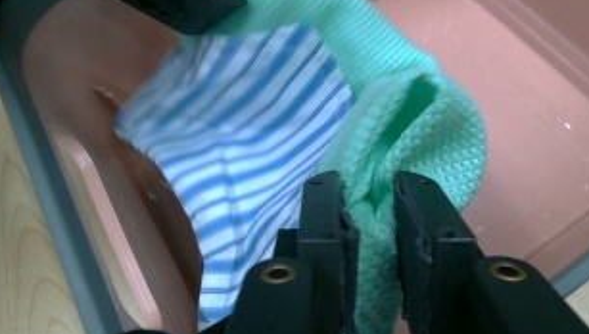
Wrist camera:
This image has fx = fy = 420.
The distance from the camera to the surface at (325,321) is 7.3 centimeters.
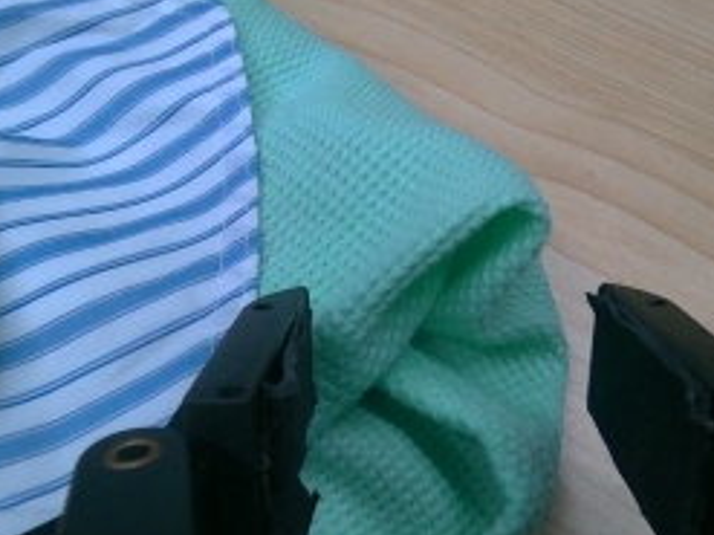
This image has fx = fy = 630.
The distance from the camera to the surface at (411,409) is 9.4 centimeters.
